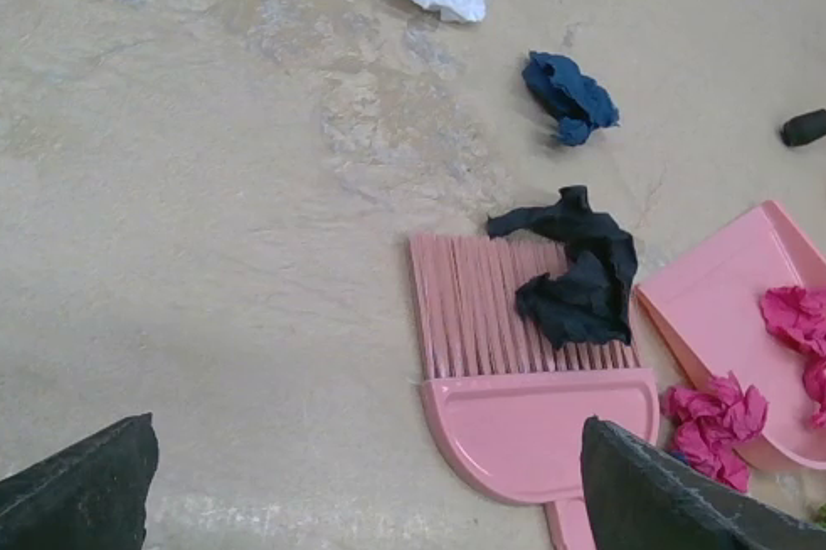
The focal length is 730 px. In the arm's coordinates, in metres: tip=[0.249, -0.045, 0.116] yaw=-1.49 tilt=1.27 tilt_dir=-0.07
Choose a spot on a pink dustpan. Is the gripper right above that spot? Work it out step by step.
Pink dustpan: pixel (759, 256)
Going straight down, the gripper lands at: (231, 501)
Offset right in the picture ≈ 0.293 m
Offset up in the picture ≈ 0.156 m
Picture right, in the arm's axes = (cos(yaw), sin(yaw)) = (cos(-1.49), sin(-1.49)) = (0.081, -0.997)
Picture up, in the arm's axes = (-sin(yaw), cos(yaw)) = (0.997, 0.081)
Move = offset right * picture right + offset up * picture up = 0.293 * (0.081, -0.997) + 0.156 * (0.997, 0.081) = (0.179, -0.279) m
New position = tip + move = (0.249, -0.045) + (0.179, -0.279) = (0.428, -0.324) m
Length of the move = sqrt(0.179^2 + (-0.279)^2) = 0.331 m
Lined up (within 0.02 m)? 0.331 >= 0.02, so no
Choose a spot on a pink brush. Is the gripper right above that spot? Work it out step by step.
Pink brush: pixel (512, 392)
Going straight down, the gripper lands at: (231, 501)
Offset right in the picture ≈ 0.112 m
Offset up in the picture ≈ 0.051 m
Picture right, in the arm's axes = (cos(yaw), sin(yaw)) = (cos(-1.49), sin(-1.49)) = (0.081, -0.997)
Picture up, in the arm's axes = (-sin(yaw), cos(yaw)) = (0.997, 0.081)
Move = offset right * picture right + offset up * picture up = 0.112 * (0.081, -0.997) + 0.051 * (0.997, 0.081) = (0.060, -0.108) m
New position = tip + move = (0.249, -0.045) + (0.060, -0.108) = (0.309, -0.153) m
Length of the move = sqrt(0.060^2 + (-0.108)^2) = 0.124 m
Lined up (within 0.02 m)? 0.124 >= 0.02, so no
